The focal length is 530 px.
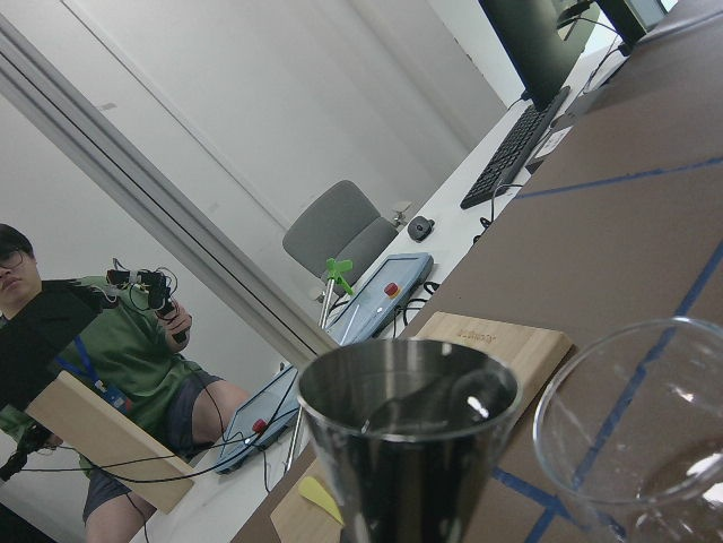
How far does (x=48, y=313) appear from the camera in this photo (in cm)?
113.0

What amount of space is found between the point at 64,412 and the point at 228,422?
1.163ft

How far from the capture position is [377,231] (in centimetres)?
237.1

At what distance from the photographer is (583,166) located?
747 mm

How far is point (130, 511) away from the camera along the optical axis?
4.459ft

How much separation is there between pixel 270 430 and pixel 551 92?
854 millimetres

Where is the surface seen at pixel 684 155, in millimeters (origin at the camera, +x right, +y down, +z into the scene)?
(359, -133, 584)

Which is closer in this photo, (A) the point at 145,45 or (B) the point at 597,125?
(B) the point at 597,125

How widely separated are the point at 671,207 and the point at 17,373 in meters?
1.225

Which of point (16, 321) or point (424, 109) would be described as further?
point (424, 109)

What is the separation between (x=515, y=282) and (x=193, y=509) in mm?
887

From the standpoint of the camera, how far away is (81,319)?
3.795ft

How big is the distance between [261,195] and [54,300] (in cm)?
157.5

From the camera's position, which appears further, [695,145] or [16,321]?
[16,321]

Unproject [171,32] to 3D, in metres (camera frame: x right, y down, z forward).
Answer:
(-0.901, -1.143, 2.475)

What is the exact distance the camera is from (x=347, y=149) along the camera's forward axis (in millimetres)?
2800

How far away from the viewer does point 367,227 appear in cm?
240.5

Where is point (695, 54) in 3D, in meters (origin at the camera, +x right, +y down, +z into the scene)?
(0.481, -0.317, 0.753)

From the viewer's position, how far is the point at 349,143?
2804mm

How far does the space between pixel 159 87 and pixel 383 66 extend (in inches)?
42.69

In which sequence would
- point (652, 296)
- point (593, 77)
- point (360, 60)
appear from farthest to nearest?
point (360, 60) → point (593, 77) → point (652, 296)

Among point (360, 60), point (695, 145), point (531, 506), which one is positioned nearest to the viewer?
point (531, 506)

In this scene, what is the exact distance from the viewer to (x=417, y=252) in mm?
1206
